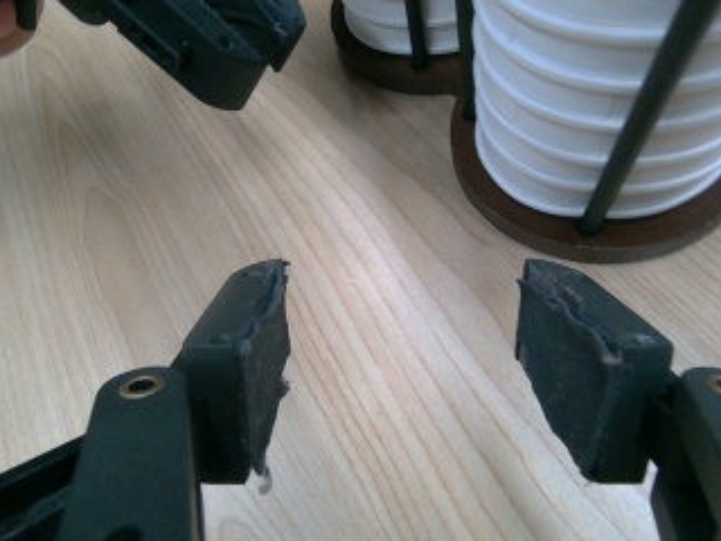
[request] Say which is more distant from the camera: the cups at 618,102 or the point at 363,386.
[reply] point at 363,386
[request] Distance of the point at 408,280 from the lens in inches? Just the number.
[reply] 7.2
